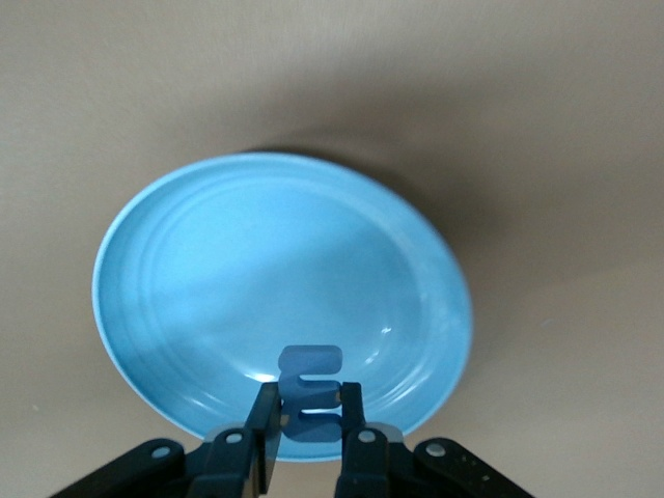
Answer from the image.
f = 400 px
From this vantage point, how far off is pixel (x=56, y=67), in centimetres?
18.2 cm
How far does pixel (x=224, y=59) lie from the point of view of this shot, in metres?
0.176 m
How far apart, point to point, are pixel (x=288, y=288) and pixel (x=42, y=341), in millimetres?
172 mm
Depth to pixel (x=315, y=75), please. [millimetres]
176 mm
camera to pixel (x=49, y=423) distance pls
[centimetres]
29.3 cm
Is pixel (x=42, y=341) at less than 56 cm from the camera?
Yes
